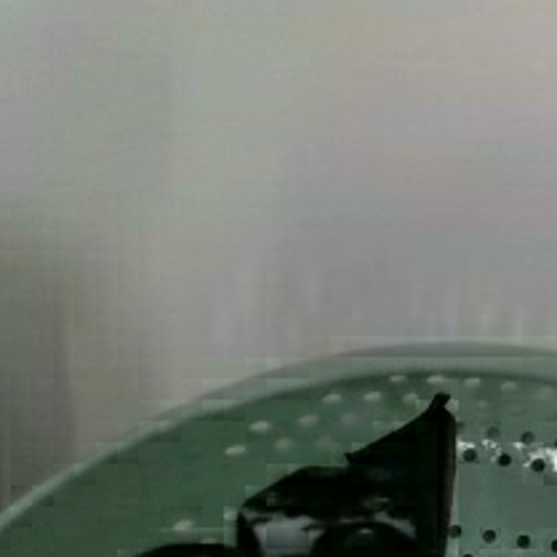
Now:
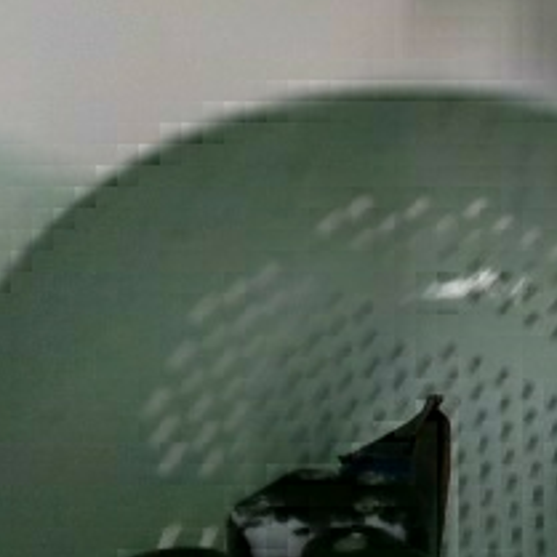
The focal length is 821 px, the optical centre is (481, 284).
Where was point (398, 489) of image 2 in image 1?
on the gripper
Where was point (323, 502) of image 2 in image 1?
on the gripper
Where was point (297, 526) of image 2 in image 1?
on the gripper
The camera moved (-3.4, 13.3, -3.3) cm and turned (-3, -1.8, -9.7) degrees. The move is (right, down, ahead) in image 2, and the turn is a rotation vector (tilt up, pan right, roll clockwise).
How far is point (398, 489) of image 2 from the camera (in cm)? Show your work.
Same point in image 1: it moves with the camera, so can't triangulate
Estimated depth ≈ 11.8 cm
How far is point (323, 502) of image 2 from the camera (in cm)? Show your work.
Same point in image 1: it moves with the camera, so can't triangulate
Estimated depth ≈ 11.5 cm
